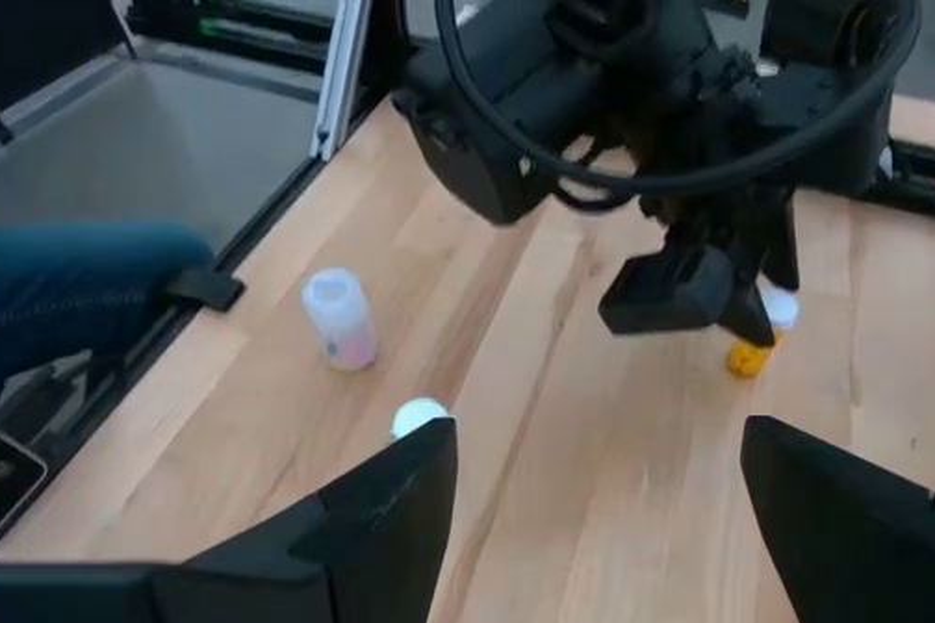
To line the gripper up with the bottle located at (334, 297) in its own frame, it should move 12.4 cm left and 3.9 cm down.
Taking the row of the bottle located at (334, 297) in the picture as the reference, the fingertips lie below it.
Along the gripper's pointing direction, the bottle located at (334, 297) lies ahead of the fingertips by 21.9 cm.
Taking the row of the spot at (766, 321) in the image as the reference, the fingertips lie below it.
